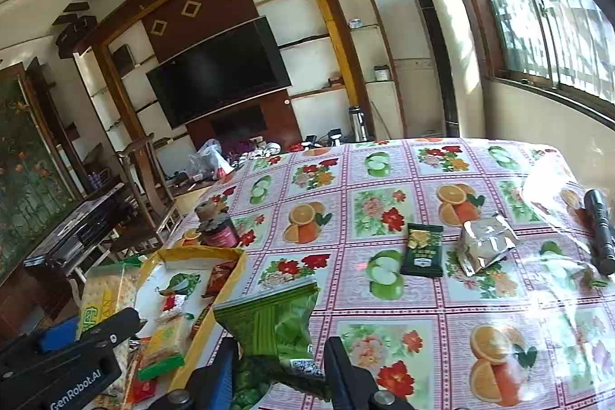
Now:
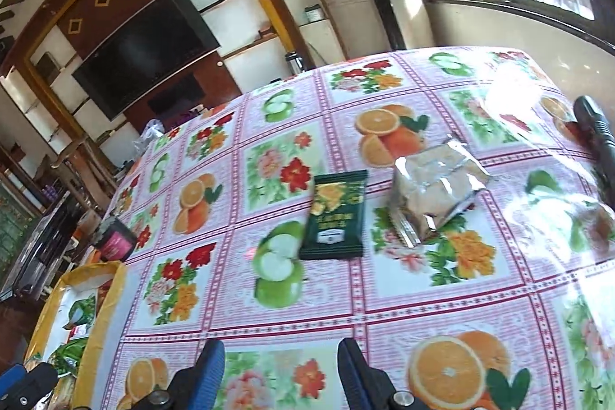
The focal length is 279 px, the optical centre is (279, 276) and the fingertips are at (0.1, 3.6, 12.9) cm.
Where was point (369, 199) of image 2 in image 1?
[443, 245]
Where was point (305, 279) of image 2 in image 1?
[406, 285]
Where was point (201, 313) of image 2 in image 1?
[324, 299]
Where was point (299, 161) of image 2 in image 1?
[396, 210]
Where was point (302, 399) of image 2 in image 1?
[408, 353]
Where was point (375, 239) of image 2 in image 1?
[448, 269]
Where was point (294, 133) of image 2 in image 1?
[392, 189]
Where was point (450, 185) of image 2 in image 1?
[495, 243]
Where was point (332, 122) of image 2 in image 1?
[421, 187]
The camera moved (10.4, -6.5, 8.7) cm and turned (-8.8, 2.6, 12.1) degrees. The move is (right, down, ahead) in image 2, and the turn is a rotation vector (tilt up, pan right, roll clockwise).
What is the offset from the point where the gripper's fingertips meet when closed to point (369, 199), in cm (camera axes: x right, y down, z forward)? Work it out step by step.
In image 1: (443, 245)
Lens distortion: too large to triangulate
Depth by eye ≈ 22.1 cm
Right of the camera ≈ 7.6 cm
Down from the camera ≈ -6.5 cm
Offset = (right, down, depth) - fingertips = (7.6, -6.5, 22.1) - (0.1, 3.6, 12.9) = (7.5, -10.1, 9.2) cm
If I closed now, would that point be between the fingertips? no
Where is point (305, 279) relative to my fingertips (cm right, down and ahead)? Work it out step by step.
In image 1: (406, 285)
Lens distortion: too large to triangulate
Depth by eye ≈ 20.4 cm
Right of the camera = (x - centre x) · depth / focal length = (305 - 279) · 20.4 / 279 = 1.9 cm
Down from the camera = (y - centre y) · depth / focal length = (279 - 276) · 20.4 / 279 = 0.2 cm
Offset = (right, down, depth) - fingertips = (1.9, 0.2, 20.4) - (0.1, 3.6, 12.9) = (1.8, -3.4, 7.5) cm
If I closed now, would that point be between the fingertips? no
